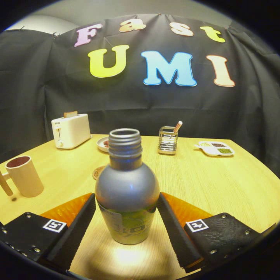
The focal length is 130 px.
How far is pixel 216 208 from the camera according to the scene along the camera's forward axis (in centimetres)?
19.4

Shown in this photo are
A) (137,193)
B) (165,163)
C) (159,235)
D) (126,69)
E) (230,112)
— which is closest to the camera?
(137,193)

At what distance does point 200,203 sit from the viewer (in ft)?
0.717

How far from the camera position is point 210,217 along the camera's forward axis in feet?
0.230

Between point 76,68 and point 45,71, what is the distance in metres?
0.477

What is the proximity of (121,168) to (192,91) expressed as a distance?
2.408 ft

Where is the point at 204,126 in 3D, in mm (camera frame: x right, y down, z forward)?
(385, -100, 694)

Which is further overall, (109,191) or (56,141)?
(56,141)

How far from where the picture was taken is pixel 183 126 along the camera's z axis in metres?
0.729

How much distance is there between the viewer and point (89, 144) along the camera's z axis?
0.630 m

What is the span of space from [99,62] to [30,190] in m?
0.957

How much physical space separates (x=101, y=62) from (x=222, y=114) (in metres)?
0.897

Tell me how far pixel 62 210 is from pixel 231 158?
0.525 m

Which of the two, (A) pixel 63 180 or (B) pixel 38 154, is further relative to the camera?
(B) pixel 38 154

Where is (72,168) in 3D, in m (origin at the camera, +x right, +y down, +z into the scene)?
(-0.225, 0.111, 0.374)

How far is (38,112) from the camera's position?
34.80 inches

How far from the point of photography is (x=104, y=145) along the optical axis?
56.6cm

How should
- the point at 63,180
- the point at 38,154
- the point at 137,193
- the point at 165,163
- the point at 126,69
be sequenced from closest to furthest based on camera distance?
the point at 137,193, the point at 63,180, the point at 165,163, the point at 38,154, the point at 126,69

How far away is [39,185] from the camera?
226 millimetres

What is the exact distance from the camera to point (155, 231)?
153 mm

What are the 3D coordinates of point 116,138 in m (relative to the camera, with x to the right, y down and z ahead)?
(-0.018, -0.002, 0.096)

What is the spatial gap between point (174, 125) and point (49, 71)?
4.199 feet
